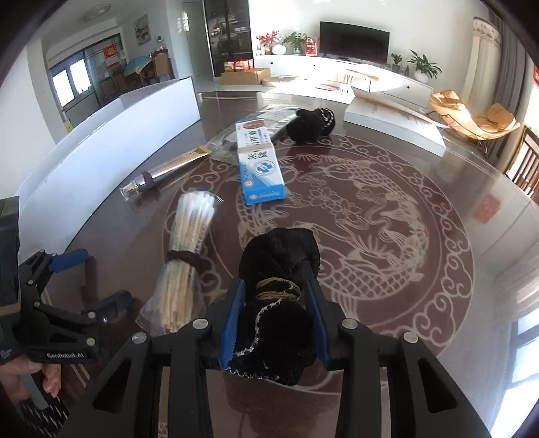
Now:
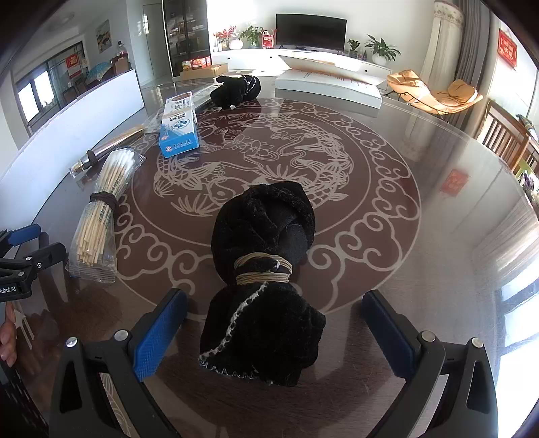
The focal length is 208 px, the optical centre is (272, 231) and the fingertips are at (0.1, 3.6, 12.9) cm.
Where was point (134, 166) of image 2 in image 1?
[213, 212]
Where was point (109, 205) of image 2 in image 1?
[194, 267]
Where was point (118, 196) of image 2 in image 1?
[200, 251]
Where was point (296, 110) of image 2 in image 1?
[372, 157]
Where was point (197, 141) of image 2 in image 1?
[284, 191]
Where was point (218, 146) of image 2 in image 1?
[306, 200]
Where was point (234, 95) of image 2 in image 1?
[315, 134]
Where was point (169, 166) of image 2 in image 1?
[254, 218]
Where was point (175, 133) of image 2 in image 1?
[261, 181]
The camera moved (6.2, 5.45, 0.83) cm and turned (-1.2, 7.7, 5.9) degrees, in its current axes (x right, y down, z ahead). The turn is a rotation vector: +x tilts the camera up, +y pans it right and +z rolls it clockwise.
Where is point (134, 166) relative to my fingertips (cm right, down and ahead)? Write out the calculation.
In image 1: (213, 212)
Lens distortion: too large to triangulate
Depth ≈ 17.6 cm
Right of the camera ≈ -14.6 cm
Down from the camera ≈ -6.8 cm
Offset = (right, down, depth) - fingertips = (-14.6, -6.8, 17.6) - (0.1, 3.6, 12.9) = (-14.7, -10.4, 4.7) cm
If I closed now, would that point be between the fingertips? no
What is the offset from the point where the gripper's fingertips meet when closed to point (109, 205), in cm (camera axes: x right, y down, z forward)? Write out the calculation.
In image 1: (194, 267)
Lens distortion: too large to triangulate
Depth ≈ 13.6 cm
Right of the camera ≈ -14.0 cm
Down from the camera ≈ -2.2 cm
Offset = (right, down, depth) - fingertips = (-14.0, -2.2, 13.6) - (0.1, 3.6, 12.9) = (-14.1, -5.8, 0.7) cm
If I closed now, would that point be between the fingertips? no
